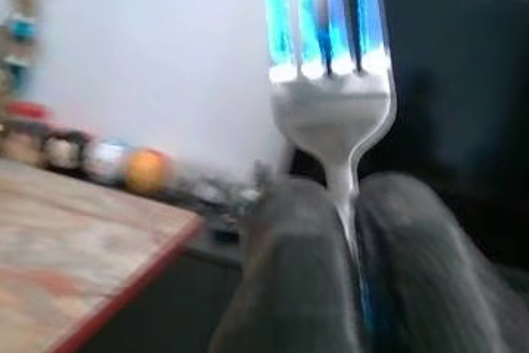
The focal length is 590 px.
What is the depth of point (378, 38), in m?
0.120
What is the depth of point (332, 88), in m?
0.117
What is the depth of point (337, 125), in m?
0.116
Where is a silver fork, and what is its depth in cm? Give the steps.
Pixel: (332, 106)
Edge pixels: (271, 81), (388, 68)
Apparent span = √((388 - 271)² + (81 - 68)²) = 118 px
Actual span ≈ 2.4 cm
Depth = focal length × actual span / apparent span = 590 × 2.4 / 118 = 12.0 cm
